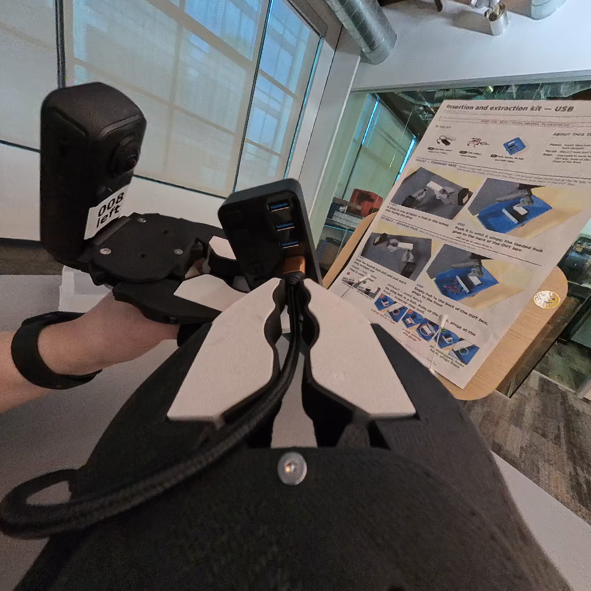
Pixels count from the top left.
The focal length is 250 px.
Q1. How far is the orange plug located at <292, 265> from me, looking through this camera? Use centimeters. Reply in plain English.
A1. Measured from the camera, the orange plug located at <292, 265> is 15.2 cm away.

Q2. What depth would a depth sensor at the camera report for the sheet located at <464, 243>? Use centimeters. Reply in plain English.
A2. From the lens, the sheet located at <464, 243> is about 40.2 cm away.

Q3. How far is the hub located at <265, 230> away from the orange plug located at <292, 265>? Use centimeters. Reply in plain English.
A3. The straight-line distance between the hub located at <265, 230> and the orange plug located at <292, 265> is 2.7 cm.

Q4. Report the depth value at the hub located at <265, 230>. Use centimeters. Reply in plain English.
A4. Relative to the camera, the hub located at <265, 230> sits at a depth of 14.9 cm.

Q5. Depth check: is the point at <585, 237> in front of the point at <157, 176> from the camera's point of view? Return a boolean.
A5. False

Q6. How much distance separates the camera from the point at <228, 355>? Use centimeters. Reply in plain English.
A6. The camera sees the point at <228, 355> at a depth of 8.2 cm.

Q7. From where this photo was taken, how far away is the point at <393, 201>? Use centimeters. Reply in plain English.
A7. The camera is separated from the point at <393, 201> by 49.0 cm.

